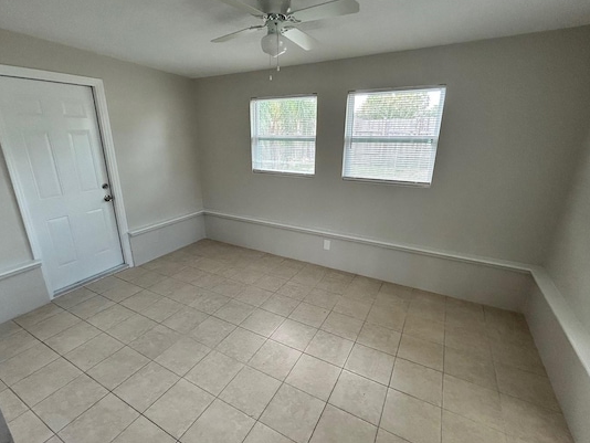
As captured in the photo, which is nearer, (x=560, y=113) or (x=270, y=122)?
(x=560, y=113)

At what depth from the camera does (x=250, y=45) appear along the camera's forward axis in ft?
8.32

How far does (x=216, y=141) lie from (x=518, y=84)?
337 cm

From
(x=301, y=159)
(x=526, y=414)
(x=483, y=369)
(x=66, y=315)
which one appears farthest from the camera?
(x=301, y=159)

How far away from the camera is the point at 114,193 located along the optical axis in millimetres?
3158

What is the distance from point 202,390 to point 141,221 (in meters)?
2.45

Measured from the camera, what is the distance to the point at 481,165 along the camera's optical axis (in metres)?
2.65

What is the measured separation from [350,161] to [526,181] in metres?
1.55

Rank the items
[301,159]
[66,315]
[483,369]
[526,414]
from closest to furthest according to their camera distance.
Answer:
1. [526,414]
2. [483,369]
3. [66,315]
4. [301,159]

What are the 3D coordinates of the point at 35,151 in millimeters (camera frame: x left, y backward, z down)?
(2411, -2467, -644)

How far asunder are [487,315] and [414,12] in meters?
2.61

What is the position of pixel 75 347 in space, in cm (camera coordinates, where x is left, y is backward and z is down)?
(176, -213, 101)

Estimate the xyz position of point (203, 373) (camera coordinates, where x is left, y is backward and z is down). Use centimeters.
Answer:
(66, -195, 109)

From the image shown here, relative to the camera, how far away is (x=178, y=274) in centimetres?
333

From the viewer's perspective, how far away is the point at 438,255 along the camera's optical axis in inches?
116

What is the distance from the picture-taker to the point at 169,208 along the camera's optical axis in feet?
12.7

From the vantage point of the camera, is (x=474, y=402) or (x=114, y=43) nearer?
(x=474, y=402)

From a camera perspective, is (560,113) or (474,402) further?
(560,113)

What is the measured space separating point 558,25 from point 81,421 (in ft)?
13.6

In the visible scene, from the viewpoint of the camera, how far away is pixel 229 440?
1536 millimetres

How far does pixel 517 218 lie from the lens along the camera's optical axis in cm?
261

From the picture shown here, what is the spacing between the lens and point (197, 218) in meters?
4.33

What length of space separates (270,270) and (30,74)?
9.82 ft
